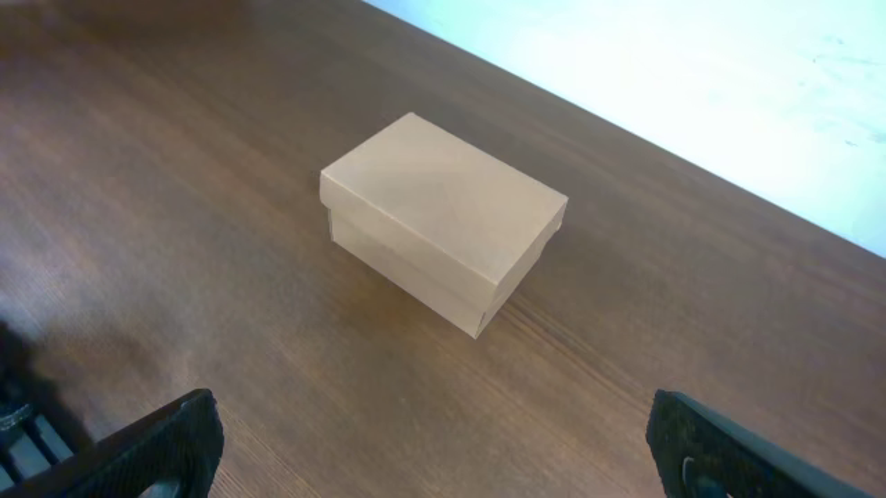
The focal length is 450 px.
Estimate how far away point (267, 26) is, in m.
0.770
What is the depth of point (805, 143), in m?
0.572
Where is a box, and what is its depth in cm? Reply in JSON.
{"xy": [445, 219], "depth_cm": 39.9}
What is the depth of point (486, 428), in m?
0.390
